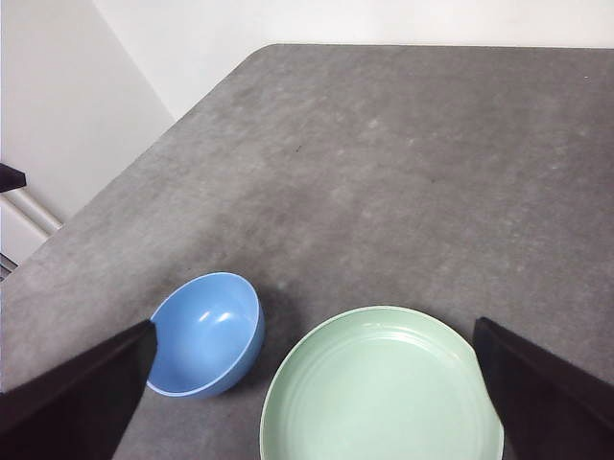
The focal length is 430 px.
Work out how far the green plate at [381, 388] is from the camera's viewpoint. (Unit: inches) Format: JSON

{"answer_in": 15.2}

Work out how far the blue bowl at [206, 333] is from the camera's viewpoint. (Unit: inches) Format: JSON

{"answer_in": 19.2}

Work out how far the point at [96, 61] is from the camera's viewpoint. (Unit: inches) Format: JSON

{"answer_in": 47.2}

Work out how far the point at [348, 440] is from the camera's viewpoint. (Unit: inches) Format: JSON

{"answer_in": 14.4}

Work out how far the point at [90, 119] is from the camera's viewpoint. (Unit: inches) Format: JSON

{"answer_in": 48.3}

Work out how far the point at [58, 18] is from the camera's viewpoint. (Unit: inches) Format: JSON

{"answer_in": 43.2}

